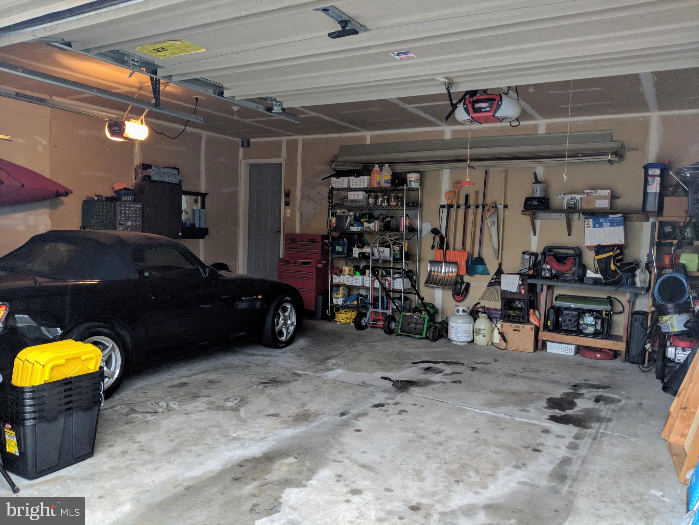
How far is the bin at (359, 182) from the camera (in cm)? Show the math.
Edge pixels: (348, 181), (370, 181)
Real size ≈ 30.4 cm
Size in the image = 370 - 348 = 22 px
Focal length ≈ 540 px
Distance = focal length · real size / size in the image = 540 · 30.4 / 22 = 746.2 cm
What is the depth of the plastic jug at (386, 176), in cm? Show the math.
Edge pixels: (386, 163), (385, 186)
Real size ≈ 32.0 cm
Size in the image = √((386 - 385)² + (186 - 163)²) = 23 px
Distance = focal length · real size / size in the image = 540 · 32.0 / 23 = 751.3 cm
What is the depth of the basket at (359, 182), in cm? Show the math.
Edge pixels: (349, 181), (370, 181)
Real size ≈ 30.4 cm
Size in the image = 370 - 349 = 21 px
Distance = focal length · real size / size in the image = 540 · 30.4 / 21 = 781.7 cm
